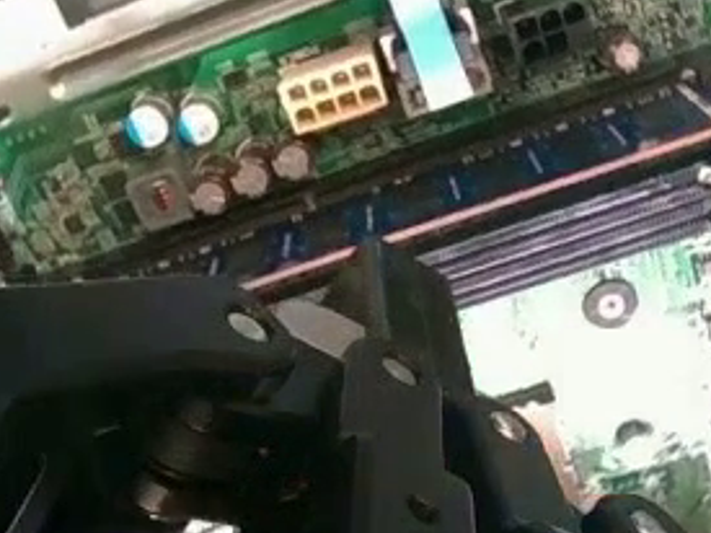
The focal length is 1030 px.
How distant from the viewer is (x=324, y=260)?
0.592 ft

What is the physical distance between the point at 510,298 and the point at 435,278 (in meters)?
0.071

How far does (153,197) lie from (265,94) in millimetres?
30

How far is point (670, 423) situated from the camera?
0.237 metres

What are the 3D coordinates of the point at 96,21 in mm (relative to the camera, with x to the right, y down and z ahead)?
(-51, -48, 205)

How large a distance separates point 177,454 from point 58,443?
0.016 meters

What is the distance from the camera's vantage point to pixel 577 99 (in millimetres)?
198

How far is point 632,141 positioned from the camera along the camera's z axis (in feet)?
0.585

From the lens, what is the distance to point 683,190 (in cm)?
20.5

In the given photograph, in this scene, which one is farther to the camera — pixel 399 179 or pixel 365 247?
pixel 399 179

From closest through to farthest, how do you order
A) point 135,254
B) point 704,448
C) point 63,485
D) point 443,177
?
point 63,485 < point 443,177 < point 135,254 < point 704,448

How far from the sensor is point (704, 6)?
196mm

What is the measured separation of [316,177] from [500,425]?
9.0cm

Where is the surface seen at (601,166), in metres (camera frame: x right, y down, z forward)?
(0.041, -0.017, 0.173)

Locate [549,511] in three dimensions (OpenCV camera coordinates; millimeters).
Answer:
(21, 26, 109)

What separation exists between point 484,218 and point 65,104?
87 millimetres

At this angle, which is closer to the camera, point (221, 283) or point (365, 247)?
point (221, 283)

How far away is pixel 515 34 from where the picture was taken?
0.613 feet

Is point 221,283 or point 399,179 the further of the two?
point 399,179

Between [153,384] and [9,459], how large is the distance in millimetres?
18

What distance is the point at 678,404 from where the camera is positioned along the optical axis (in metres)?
0.235

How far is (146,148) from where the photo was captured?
0.672 feet

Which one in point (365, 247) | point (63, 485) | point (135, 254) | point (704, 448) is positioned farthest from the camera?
point (704, 448)
